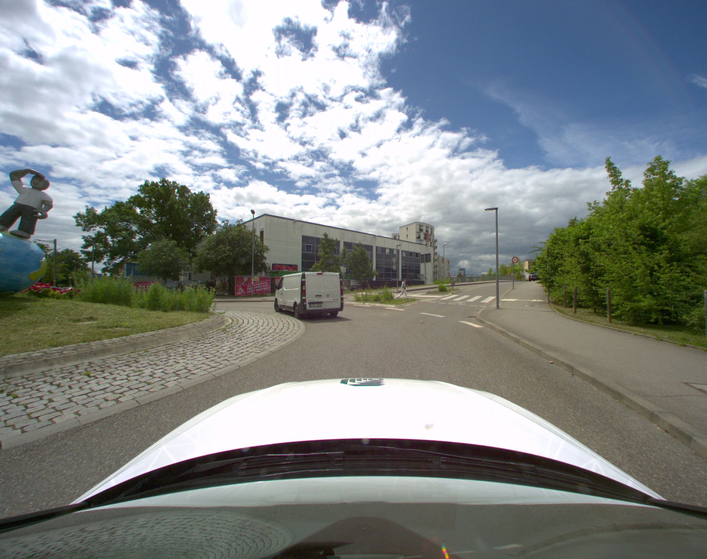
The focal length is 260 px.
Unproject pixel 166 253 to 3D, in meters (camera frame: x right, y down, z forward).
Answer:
(-20.95, -2.67, 28.86)

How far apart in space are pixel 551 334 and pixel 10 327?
40.9ft

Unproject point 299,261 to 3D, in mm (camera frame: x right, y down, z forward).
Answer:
(-8497, -2275, 37938)

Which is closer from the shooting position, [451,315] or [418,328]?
[418,328]

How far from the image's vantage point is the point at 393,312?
1296 centimetres

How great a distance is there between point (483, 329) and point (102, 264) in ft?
156

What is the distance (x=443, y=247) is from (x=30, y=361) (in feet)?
134

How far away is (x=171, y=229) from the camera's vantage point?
122 feet

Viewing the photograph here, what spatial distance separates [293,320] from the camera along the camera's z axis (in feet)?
34.1

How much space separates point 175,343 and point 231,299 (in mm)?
17905

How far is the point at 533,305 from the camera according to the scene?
14.7 metres

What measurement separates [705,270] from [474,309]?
294 inches

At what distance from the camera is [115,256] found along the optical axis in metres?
38.1

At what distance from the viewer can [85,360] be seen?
460cm

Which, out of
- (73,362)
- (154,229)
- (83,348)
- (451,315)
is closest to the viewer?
(73,362)

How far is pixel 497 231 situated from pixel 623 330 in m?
7.39

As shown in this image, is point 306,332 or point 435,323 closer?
point 306,332

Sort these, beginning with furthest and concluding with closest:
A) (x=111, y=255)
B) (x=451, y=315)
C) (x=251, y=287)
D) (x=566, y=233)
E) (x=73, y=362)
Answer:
(x=111, y=255) > (x=251, y=287) > (x=566, y=233) > (x=451, y=315) > (x=73, y=362)

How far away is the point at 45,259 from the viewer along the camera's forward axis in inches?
311

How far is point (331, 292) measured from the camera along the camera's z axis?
35.2ft

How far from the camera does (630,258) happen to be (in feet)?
28.4

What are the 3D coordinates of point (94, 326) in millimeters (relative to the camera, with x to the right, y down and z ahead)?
(-6348, 1147, 6354)

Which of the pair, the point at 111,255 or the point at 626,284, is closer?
the point at 626,284
